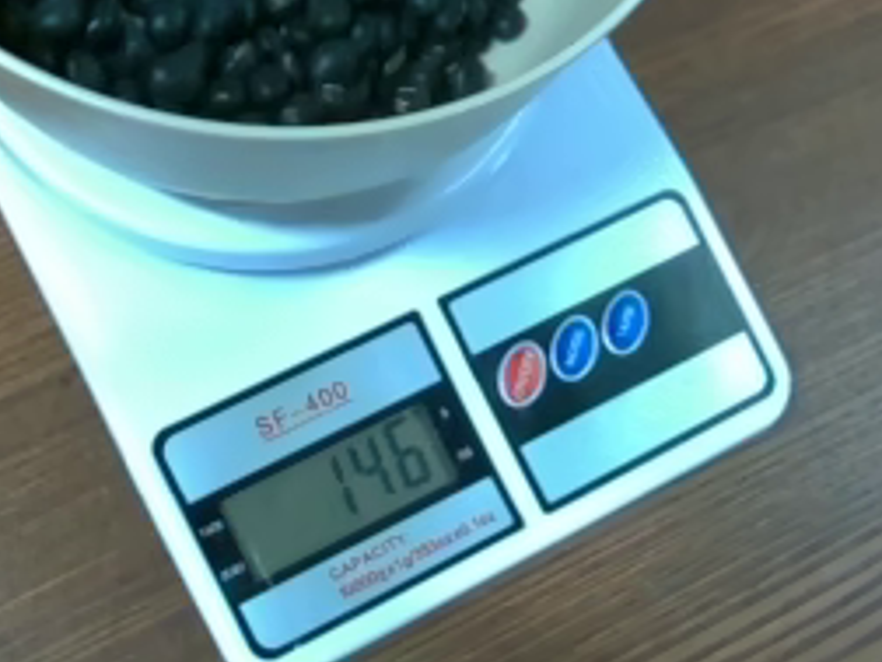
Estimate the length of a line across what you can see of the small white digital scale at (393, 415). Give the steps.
Real span ≈ 15.0 cm
Edges: (90, 384), (647, 105)
Span in pixels = √((647 − 90)² + (384 − 105)²) = 623 px
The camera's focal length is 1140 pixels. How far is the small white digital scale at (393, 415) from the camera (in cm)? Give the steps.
Depth = focal length × real span ÷ span in pixels = 1140 × 15.0 ÷ 623 = 27.4 cm
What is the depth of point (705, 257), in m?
0.27
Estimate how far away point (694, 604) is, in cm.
27.7
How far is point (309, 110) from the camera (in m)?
0.22
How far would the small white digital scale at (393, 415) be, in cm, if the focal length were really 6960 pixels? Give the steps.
Depth = focal length × real span ÷ span in pixels = 6960 × 15.0 ÷ 623 = 167.6 cm
